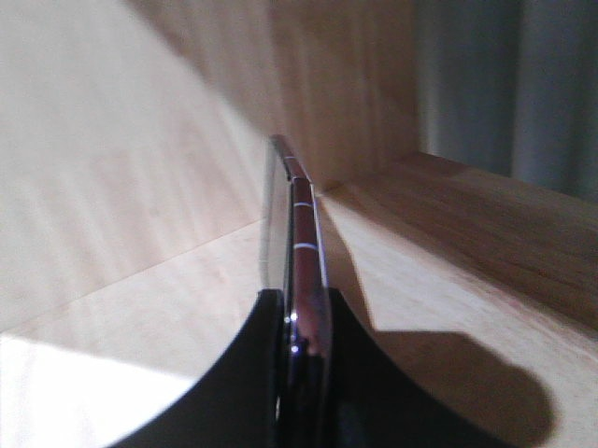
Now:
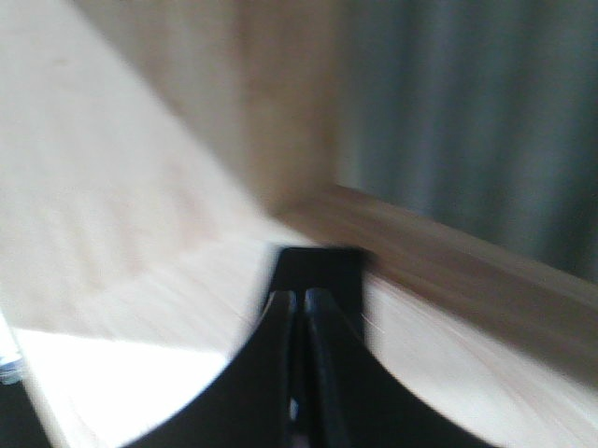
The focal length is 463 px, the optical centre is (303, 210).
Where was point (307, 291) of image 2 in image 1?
on the gripper
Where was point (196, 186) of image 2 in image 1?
[219, 152]
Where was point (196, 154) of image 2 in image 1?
[216, 110]
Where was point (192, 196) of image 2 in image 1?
[214, 166]
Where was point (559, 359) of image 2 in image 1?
out of view
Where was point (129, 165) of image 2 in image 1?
[122, 125]
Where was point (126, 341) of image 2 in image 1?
[113, 356]
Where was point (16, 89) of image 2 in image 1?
out of view
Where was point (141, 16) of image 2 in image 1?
out of view
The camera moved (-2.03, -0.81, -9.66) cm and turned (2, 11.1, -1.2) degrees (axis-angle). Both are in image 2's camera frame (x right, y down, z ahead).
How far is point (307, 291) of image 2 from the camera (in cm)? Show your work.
Match in image 1: it moves with the camera, so can't triangulate
Estimated depth: about 11.5 cm
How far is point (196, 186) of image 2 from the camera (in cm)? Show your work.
Match in image 1: (219, 152)
Lens distortion: small
Corrected for the turn = (219, 152) rotated by (-2, -11.1, 1.2) degrees = (123, 163)
Disparity in x = 123 - 196 = -73 px
Pixels from centre = 123 - 303 = -180 px
Depth = (focal length * move right - pixels from centre * move ahead) / disparity = (463 * (-2.03) - (-180) * (-9.66)) / (-73) = (-939.89 - 1738.8) / (-73) = -2678.69 / (-73) = 36.7 cm
